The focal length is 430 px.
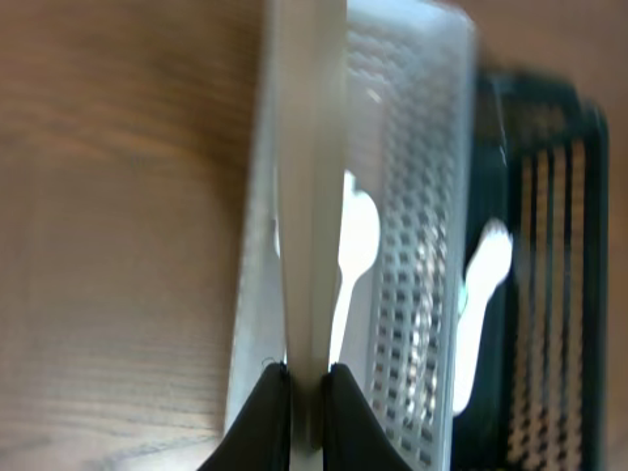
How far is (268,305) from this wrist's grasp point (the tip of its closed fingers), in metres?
0.215

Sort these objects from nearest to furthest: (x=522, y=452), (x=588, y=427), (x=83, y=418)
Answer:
(x=83, y=418) < (x=588, y=427) < (x=522, y=452)

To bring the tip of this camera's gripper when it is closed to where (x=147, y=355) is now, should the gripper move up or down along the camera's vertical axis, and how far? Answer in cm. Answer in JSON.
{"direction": "down", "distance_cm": 4.6}

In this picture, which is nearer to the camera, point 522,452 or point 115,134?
point 115,134

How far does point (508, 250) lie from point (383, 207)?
0.113 metres

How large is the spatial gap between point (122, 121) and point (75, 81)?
39 millimetres

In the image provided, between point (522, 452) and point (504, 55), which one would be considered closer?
point (522, 452)

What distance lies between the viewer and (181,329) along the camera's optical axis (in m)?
0.287

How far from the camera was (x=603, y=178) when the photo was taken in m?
0.301

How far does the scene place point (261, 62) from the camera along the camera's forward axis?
32.2 centimetres

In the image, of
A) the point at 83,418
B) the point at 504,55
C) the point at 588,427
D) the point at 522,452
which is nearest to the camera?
the point at 83,418

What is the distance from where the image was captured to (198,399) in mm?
286

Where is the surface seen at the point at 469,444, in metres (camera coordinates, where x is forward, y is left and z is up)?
(0.341, -0.124, -0.167)

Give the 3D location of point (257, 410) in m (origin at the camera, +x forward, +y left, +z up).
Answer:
(0.069, 0.009, -0.029)

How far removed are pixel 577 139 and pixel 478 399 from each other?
21.4 centimetres

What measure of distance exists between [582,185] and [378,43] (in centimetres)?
17.8

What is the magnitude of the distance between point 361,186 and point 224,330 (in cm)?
15.1

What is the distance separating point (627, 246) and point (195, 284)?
1.365 feet

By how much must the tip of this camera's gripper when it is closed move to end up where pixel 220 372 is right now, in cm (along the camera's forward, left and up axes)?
(19.7, 6.1, -6.1)

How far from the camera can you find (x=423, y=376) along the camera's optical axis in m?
0.262

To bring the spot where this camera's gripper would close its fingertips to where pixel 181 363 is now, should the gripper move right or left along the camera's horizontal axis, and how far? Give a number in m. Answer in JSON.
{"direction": "left", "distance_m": 0.086}

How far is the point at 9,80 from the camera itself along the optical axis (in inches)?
10.44

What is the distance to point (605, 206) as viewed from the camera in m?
0.299

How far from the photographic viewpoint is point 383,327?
31.7 cm

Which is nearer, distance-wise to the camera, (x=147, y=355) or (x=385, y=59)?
(x=147, y=355)

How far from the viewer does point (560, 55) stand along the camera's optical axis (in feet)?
1.380

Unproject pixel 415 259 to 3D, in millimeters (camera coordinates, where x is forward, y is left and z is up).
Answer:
(289, -68, -16)
